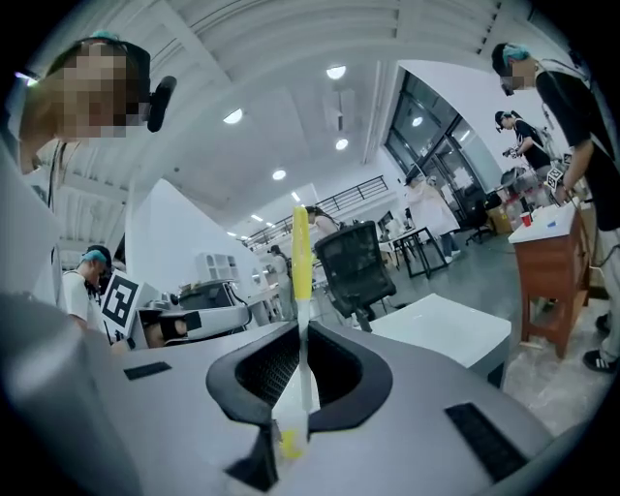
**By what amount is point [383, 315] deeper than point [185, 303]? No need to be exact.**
39 centimeters.

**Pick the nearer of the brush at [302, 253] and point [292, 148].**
The brush at [302, 253].

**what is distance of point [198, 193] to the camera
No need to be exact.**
484 centimeters.

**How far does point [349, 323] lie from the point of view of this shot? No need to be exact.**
167 centimeters.

